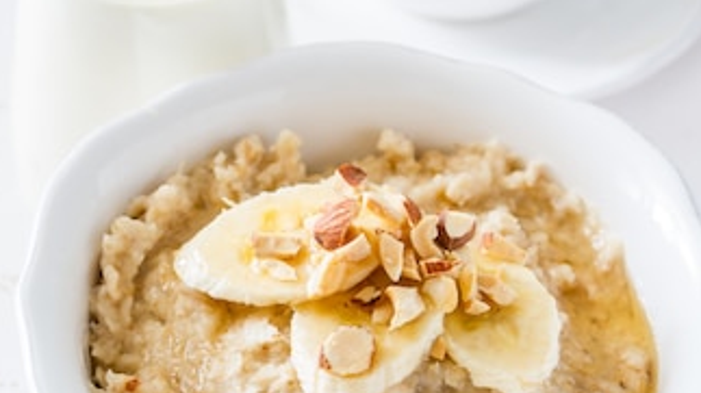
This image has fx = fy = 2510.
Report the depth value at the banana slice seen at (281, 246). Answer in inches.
around 20.5 inches
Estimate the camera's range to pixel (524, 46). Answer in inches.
around 25.7 inches
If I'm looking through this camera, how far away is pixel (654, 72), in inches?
around 25.4 inches
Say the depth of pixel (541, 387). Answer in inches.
around 20.3 inches
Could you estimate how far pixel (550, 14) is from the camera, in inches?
around 26.2 inches
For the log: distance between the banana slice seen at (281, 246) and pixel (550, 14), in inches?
around 6.6 inches
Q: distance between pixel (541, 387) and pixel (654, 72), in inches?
around 5.9 inches
